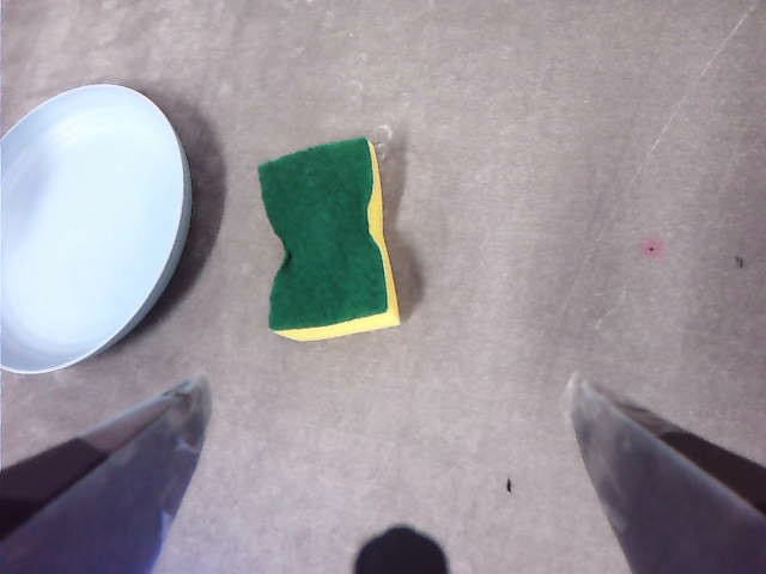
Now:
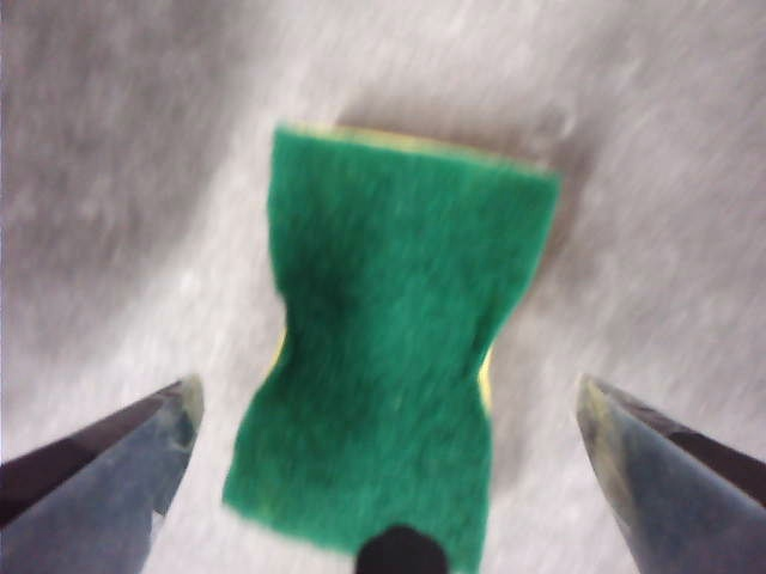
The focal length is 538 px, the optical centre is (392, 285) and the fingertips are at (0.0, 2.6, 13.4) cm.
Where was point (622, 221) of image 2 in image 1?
[427, 160]
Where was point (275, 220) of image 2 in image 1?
[266, 201]
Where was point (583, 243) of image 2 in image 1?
[413, 176]
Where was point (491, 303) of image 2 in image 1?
[357, 192]
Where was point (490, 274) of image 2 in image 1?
[351, 182]
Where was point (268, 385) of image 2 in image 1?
[280, 269]
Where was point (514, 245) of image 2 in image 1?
[358, 167]
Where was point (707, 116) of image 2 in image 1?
[446, 105]
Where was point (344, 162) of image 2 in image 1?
[284, 163]
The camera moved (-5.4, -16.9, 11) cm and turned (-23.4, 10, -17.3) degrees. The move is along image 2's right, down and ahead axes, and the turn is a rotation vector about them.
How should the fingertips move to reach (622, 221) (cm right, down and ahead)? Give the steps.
Match in image 1: (427, 160)
Lens distortion: small
Corrected for the turn = (427, 160) rotated by (23.4, -10, 17.3) degrees = (411, -103)
Shift in y = -103 − 221 = -324 px
Pixels from centre = -103 − 285 = -388 px
Depth = (focal length × move down − pixels from centre × move ahead) ÷ shift = (538 × (-16.9) − (-388) × 11) ÷ (-324) = (-9092.2 − (-4268)) ÷ (-324) = -4824.2 ÷ (-324) = 14.9 cm
Right of the camera = (x − centre x) × depth ÷ focal length = (622 − 392) × 14.9 ÷ 538 = 6.4 cm
Down from the camera = (y − centre y) × depth ÷ focal length = (221 − 285) × 14.9 ÷ 538 = -1.8 cm
Offset = (right, down, depth) − fingertips = (6.4, -1.8, 14.9) − (0.0, 2.6, 13.4) = (6.4, -4.4, 1.5) cm
Between the fingers? no
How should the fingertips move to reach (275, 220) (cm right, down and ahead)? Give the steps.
Match in image 1: (266, 201)
Lens distortion: small
Corrected for the turn = (266, 201) rotated by (23.4, -10, 17.3) degrees = (205, -129)
Shift in y = -129 − 220 = -349 px
Pixels from centre = -129 − 285 = -414 px
Depth = (focal length × move down − pixels from centre × move ahead) ÷ shift = (538 × (-16.9) − (-414) × 11) ÷ (-349) = (-9092.2 − (-4554)) ÷ (-349) = -4538.2 ÷ (-349) = 13.0 cm
Right of the camera = (x − centre x) × depth ÷ focal length = (275 − 392) × 13.0 ÷ 538 = -2.8 cm
Down from the camera = (y − centre y) × depth ÷ focal length = (220 − 285) × 13.0 ÷ 538 = -1.6 cm
Offset = (right, down, depth) − fingertips = (-2.8, -1.6, 13.0) − (0.0, 2.6, 13.4) = (-2.8, -4.2, -0.4) cm
Between the fingers? no
